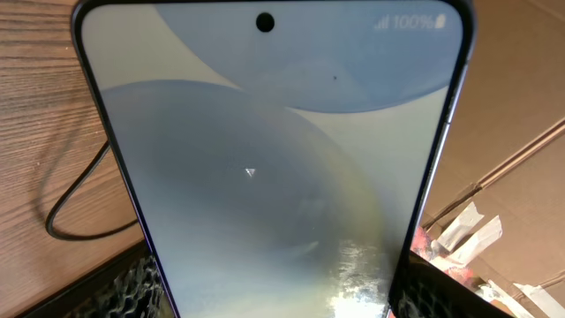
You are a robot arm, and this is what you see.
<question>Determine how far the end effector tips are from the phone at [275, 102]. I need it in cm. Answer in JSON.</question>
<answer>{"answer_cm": 5.7}</answer>
